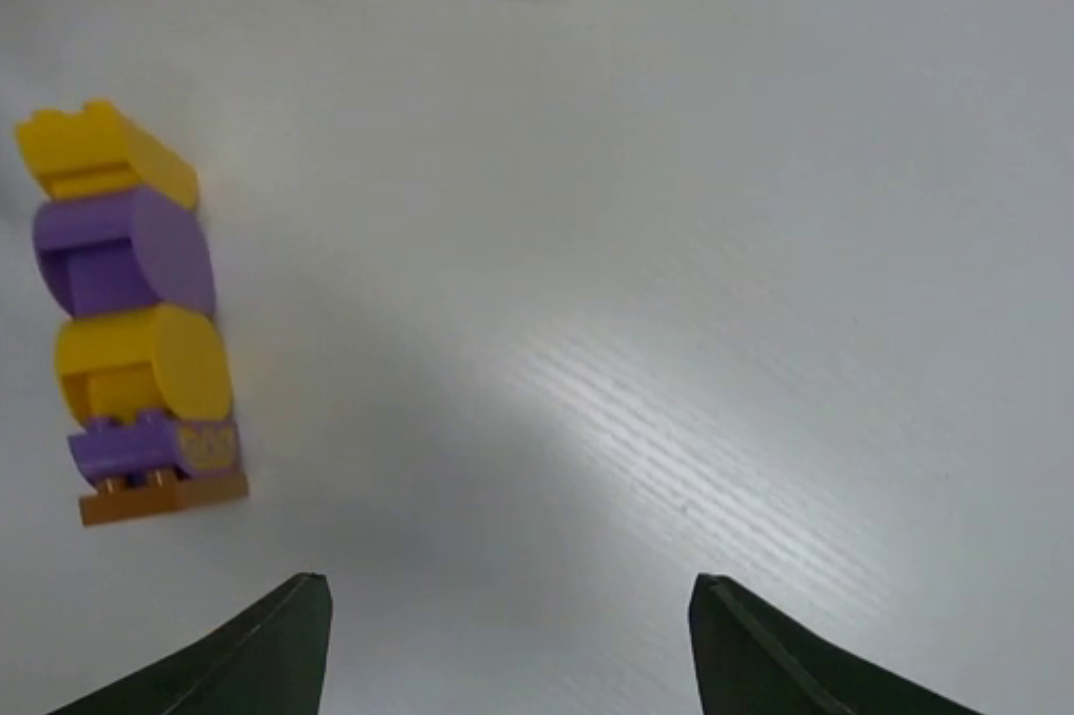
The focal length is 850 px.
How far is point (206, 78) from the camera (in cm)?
31.2
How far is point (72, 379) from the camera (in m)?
0.259
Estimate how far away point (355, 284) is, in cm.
31.4
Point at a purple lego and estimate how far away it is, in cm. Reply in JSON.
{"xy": [115, 251], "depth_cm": 26.0}
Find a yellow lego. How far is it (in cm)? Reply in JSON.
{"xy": [91, 152], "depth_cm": 25.8}
